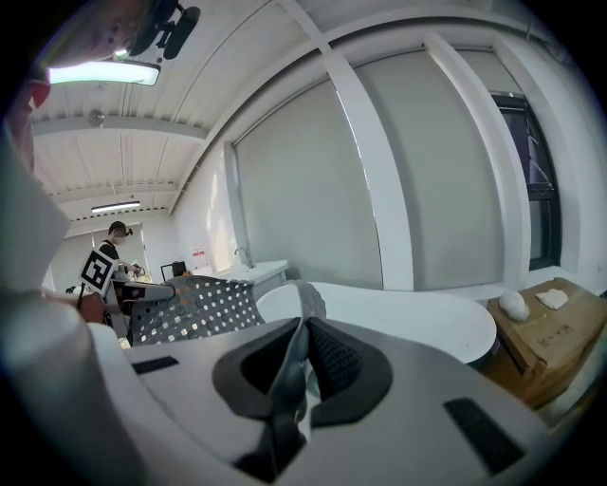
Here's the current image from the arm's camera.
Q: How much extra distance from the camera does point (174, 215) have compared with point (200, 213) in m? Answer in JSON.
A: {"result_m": 1.34}
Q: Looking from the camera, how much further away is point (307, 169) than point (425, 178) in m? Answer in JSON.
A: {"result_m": 0.47}
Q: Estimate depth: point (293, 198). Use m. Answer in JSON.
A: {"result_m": 1.40}
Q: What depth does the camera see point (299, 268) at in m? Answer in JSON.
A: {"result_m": 1.51}
